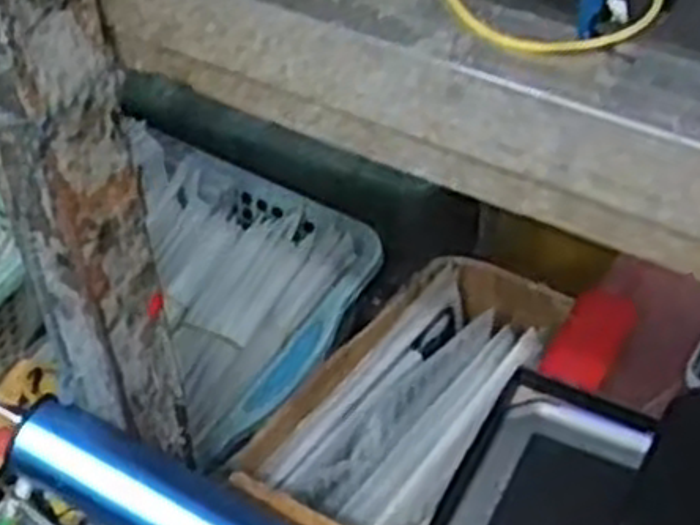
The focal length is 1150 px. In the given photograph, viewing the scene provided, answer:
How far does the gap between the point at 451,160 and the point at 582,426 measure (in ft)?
0.740

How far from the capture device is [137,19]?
301mm

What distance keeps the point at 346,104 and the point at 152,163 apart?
416 millimetres

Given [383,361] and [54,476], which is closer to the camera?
[54,476]

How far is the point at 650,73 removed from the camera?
24.9 cm

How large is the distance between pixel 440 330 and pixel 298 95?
0.353 m

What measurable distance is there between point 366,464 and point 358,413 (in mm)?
29

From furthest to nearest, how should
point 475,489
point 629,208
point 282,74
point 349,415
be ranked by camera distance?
point 349,415 → point 475,489 → point 282,74 → point 629,208

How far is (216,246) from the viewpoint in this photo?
2.222ft

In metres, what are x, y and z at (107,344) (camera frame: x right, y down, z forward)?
(-0.078, 0.027, 0.370)

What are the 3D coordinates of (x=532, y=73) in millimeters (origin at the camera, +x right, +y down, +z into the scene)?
(40, -41, 250)

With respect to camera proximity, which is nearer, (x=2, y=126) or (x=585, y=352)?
(x=2, y=126)

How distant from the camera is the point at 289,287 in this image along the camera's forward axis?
64.3 cm

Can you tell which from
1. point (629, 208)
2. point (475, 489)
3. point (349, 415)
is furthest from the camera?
point (349, 415)

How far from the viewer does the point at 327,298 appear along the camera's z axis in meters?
0.633

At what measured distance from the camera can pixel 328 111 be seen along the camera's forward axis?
28.8cm

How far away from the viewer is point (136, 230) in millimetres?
356

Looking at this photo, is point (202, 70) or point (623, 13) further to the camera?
point (202, 70)

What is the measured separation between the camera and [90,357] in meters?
0.376

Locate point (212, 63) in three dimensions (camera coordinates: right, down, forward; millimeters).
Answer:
(-36, -52, 298)

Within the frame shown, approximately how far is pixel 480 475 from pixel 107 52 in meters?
0.237

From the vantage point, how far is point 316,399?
576mm
